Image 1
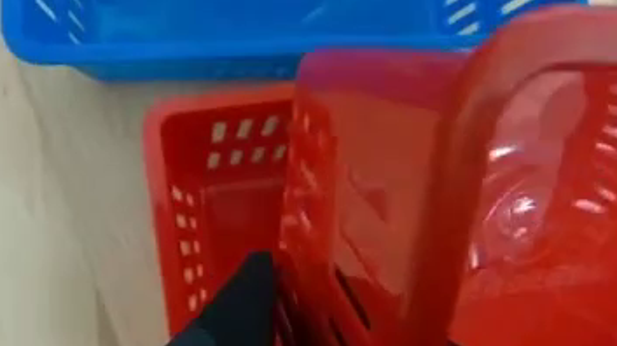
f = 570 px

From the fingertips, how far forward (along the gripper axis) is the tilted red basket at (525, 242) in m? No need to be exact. 0.04 metres
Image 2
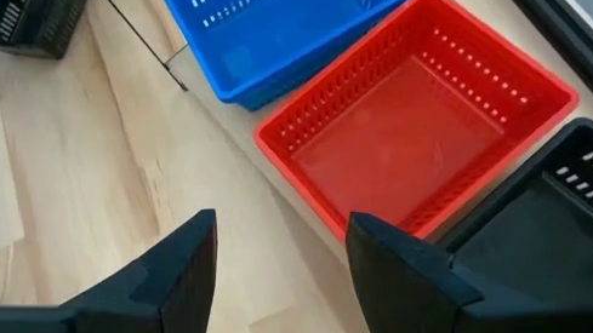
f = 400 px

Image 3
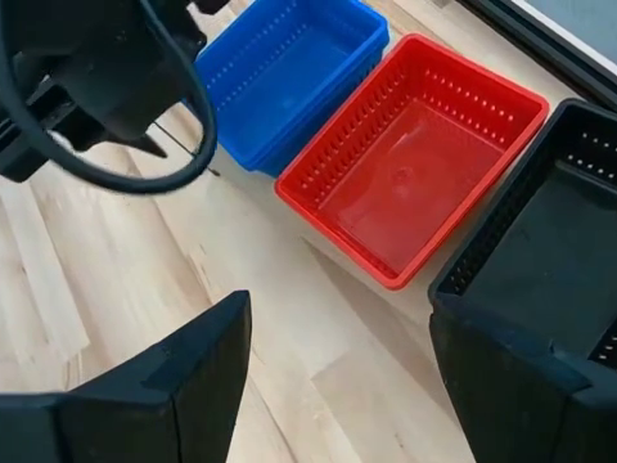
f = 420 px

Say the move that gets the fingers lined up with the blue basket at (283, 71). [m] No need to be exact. 0.03 metres to the left, 0.06 metres up
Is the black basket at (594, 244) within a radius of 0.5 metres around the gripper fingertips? Yes
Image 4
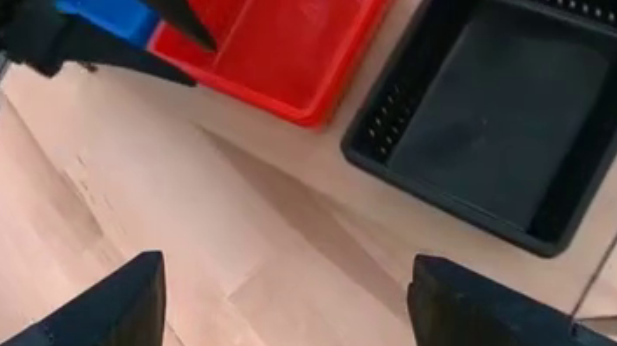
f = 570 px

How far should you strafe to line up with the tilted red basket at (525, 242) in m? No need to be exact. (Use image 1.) 0.06 metres to the right
